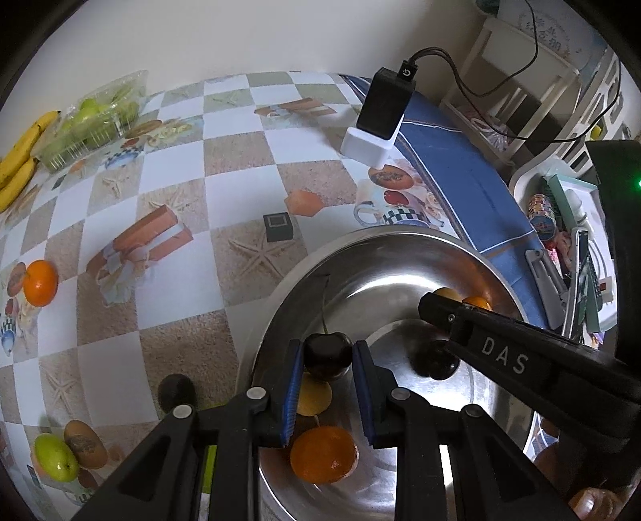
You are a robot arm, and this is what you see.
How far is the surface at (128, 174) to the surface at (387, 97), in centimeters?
About 25.9 cm
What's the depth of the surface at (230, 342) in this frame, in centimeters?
About 14.3 cm
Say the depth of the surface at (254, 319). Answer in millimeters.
About 153 mm
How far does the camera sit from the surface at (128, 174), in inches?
About 6.7 in
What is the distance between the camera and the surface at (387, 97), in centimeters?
About 16.8 cm
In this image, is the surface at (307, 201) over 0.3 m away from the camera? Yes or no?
No
